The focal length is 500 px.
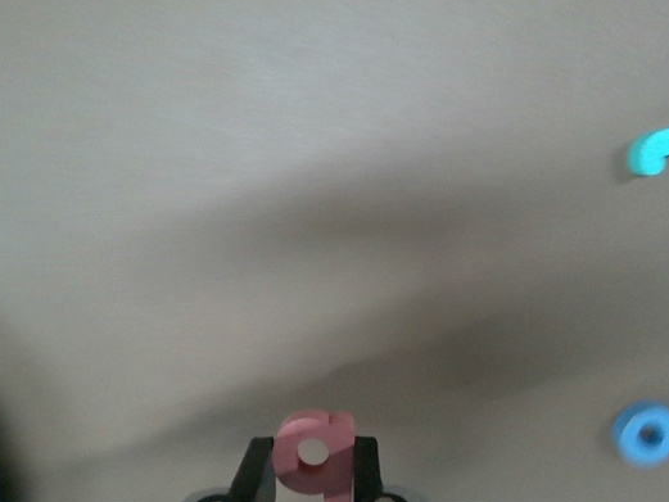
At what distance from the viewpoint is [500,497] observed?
21.1 cm

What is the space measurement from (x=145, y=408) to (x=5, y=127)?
0.122 m

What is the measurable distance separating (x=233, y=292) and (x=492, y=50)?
5.16 inches

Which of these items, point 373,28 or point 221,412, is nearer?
point 373,28

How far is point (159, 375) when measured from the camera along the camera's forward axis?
20.4 centimetres

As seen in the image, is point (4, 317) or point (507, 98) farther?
point (4, 317)

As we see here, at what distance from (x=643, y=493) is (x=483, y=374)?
0.309 feet

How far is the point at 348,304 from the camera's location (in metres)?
0.197

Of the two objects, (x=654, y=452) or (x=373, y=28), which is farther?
(x=654, y=452)

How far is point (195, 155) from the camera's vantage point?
18.8cm

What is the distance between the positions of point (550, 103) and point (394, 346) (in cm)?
10.8

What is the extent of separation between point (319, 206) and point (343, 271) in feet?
0.089

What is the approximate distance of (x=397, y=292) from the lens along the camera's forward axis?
195 millimetres

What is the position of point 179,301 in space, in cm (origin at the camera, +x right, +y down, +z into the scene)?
(-6.2, 2.0, 19.8)

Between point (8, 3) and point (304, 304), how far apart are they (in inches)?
5.90

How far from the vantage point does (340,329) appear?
199 millimetres

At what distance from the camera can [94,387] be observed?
0.676 feet

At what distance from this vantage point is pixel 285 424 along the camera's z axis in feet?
0.487

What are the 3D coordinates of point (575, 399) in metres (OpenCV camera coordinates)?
(0.101, 0.062, 0.202)

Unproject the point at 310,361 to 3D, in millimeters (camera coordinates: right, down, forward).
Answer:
(-10, 45, 202)

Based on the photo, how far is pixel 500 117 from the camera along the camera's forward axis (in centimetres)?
18.2
